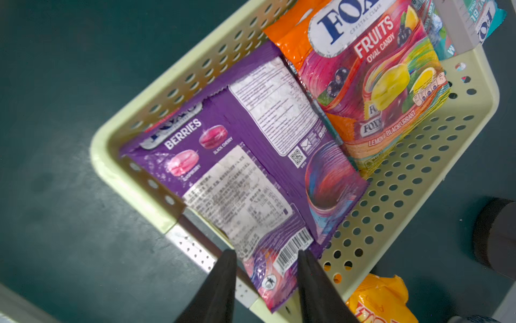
(1) Sweeping across the picture rightward, which of the purple packet located at (251,156) or the orange packet located at (362,69) gets touched last?
Solution: the orange packet
(2) If the purple packet located at (251,156)'s image x-coordinate (increasing rightward) were mistakenly reported using the orange packet located at (362,69)'s, would the value be too large or too small?
Solution: too large
(3) If you spun the picture half a turn, which of the orange packet located at (362,69) or the purple packet located at (251,156) would sit lower in the frame?
Solution: the orange packet
(4) If something struck the basket located at (100,156) on its left as seen in the photo, would the basket located at (100,156) move toward the edge or the middle of the frame?
Solution: the middle
